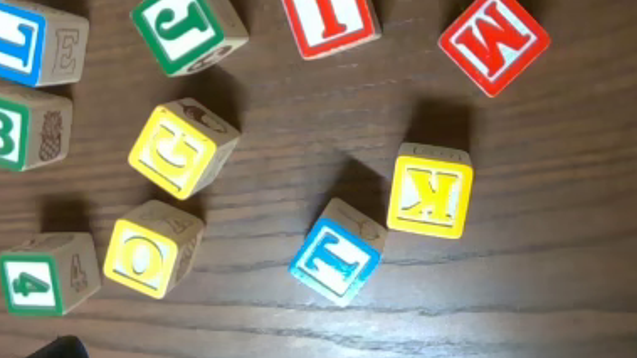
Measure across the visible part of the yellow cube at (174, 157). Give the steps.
True size ≈ 3.8 cm
Opposite edges: (156, 184), (207, 111)
Size in pixels = √((207 - 156)² + (184 - 111)²) = 89 px
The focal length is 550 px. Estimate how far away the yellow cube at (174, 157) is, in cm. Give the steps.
Depth = focal length · true size / size in pixels = 550 · 3.8 / 89 = 23.5 cm
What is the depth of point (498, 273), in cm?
24.8
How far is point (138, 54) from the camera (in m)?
0.249
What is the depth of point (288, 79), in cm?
24.2
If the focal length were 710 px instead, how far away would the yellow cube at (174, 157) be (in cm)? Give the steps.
Depth = focal length · true size / size in pixels = 710 · 3.8 / 89 = 30.3 cm
